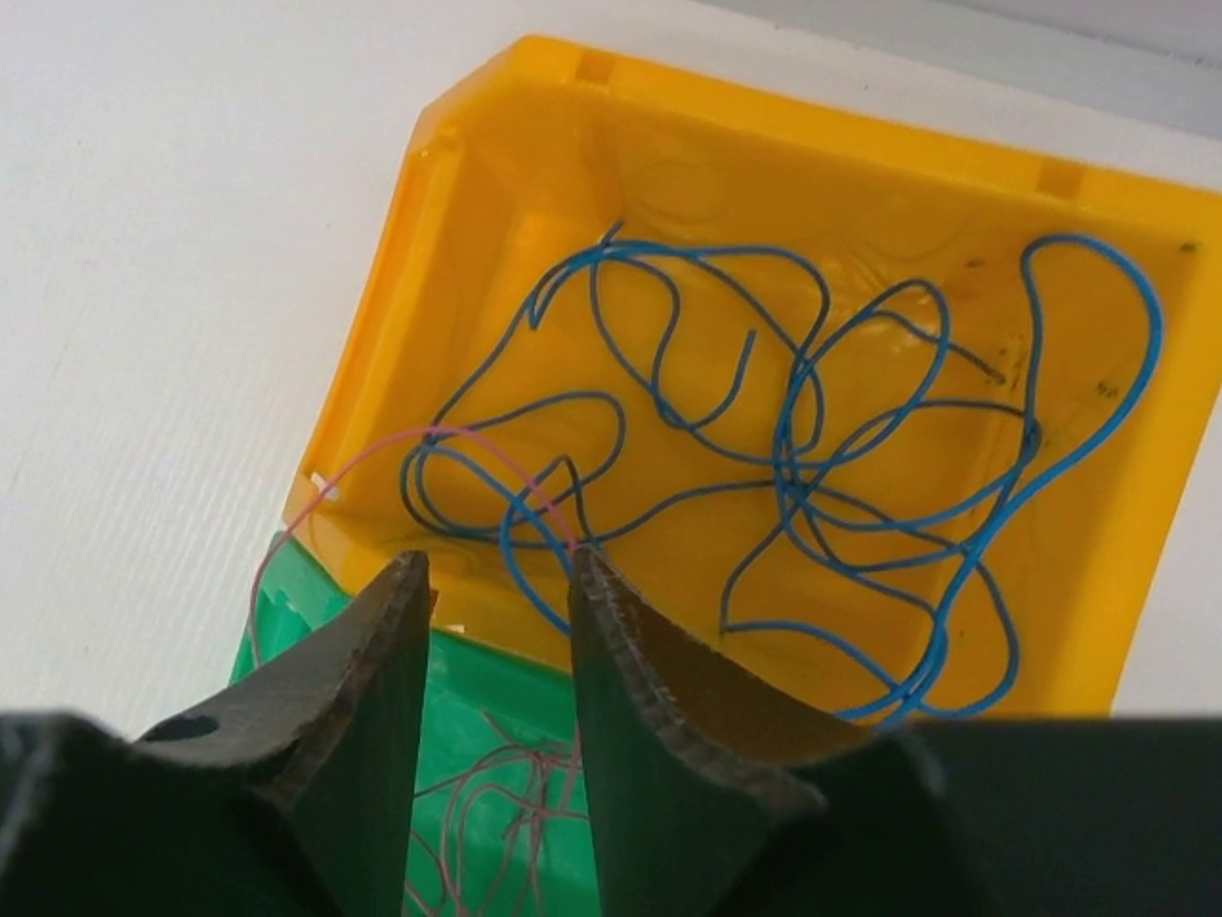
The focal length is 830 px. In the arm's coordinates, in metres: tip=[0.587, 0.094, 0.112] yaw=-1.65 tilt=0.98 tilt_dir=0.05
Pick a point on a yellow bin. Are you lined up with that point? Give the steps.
Yellow bin: pixel (585, 138)
Where the gripper would land if lowered straight down: (521, 561)
Error right in the image ≈ 0.013 m
Error up in the image ≈ 0.095 m
Image right, in the arm's axes = (cos(yaw), sin(yaw)) = (cos(-1.65), sin(-1.65)) = (-0.079, -0.997)
Image up, in the arm's axes = (-sin(yaw), cos(yaw)) = (0.997, -0.079)
Move = error right × image right + error up × image up = 0.013 × (-0.079, -0.997) + 0.095 × (0.997, -0.079) = (0.094, -0.020) m
Goal = tip + move = (0.587, 0.094) + (0.094, -0.020) = (0.681, 0.074) m
Length of the move = √(0.094² + (-0.020)²) = 0.096 m
Lined up (within 0.02 m)? 0.096 ≥ 0.02, so no
